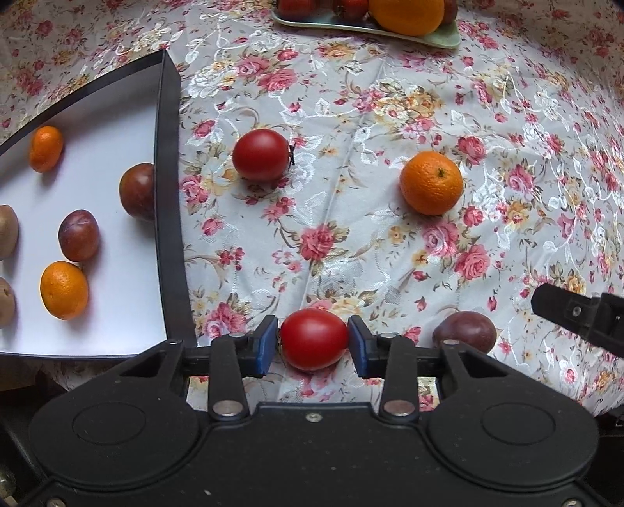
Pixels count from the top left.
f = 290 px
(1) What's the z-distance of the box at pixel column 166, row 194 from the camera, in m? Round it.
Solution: Approximately 0.15 m.
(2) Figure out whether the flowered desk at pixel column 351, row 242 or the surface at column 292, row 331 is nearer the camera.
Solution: The surface at column 292, row 331.
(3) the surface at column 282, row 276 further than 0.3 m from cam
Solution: No.
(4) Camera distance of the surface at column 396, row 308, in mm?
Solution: Approximately 171 mm.
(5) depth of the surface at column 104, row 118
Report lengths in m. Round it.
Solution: Approximately 0.19 m.
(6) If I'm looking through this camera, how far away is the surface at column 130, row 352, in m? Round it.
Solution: Approximately 0.16 m.
